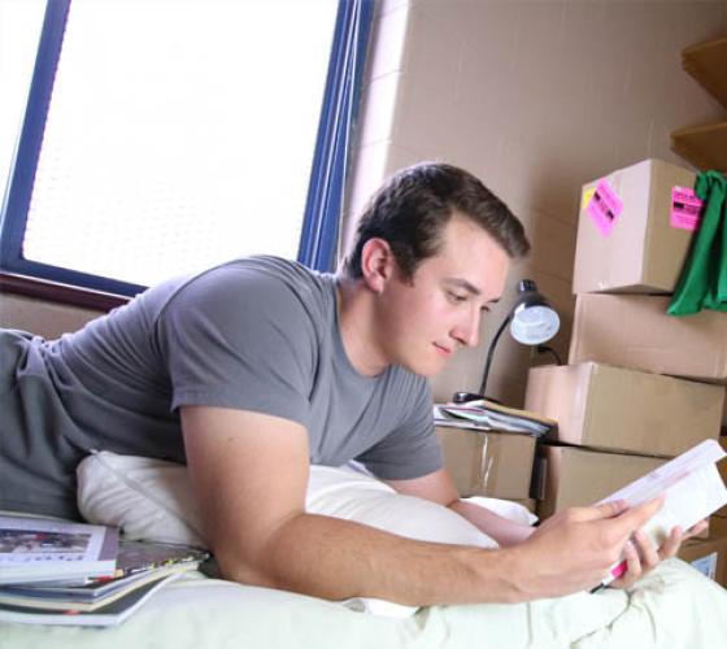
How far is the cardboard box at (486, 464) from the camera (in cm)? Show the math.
Endpoints: (437, 437), (535, 448)
Actual span ≈ 23.9 cm
Span in pixels = √((535 - 437)² + (448 - 437)²) = 99 px
Focal length ≈ 680 px
Distance = focal length × actual span / span in pixels = 680 × 23.9 / 99 = 164.2 cm
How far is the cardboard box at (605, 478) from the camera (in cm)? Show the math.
Endpoints: (543, 447), (663, 462)
Actual span ≈ 31.3 cm
Span in pixels = √((663 - 543)² + (462 - 447)²) = 121 px
Distance = focal length × actual span / span in pixels = 680 × 31.3 / 121 = 175.9 cm
